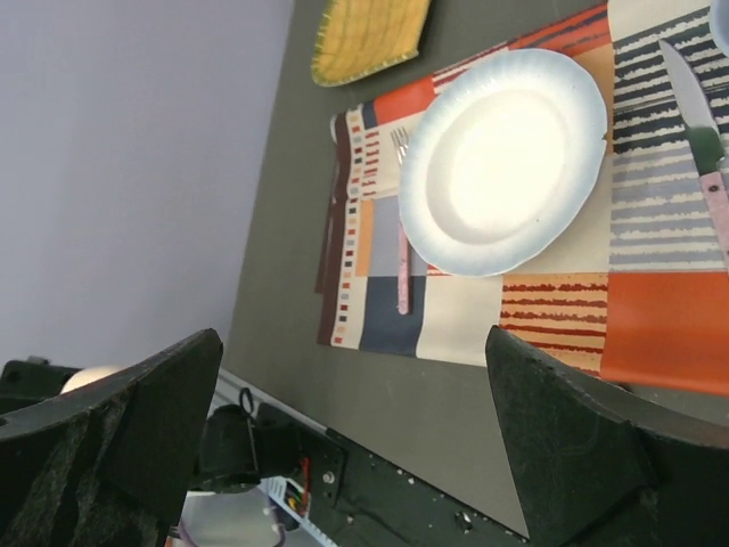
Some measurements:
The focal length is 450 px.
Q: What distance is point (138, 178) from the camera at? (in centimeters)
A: 70.8 cm
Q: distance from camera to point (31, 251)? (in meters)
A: 0.625 m
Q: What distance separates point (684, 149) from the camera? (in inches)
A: 12.7 in
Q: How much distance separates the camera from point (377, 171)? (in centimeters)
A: 56.2 cm
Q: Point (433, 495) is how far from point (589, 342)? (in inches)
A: 8.4 in
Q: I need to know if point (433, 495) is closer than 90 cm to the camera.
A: yes
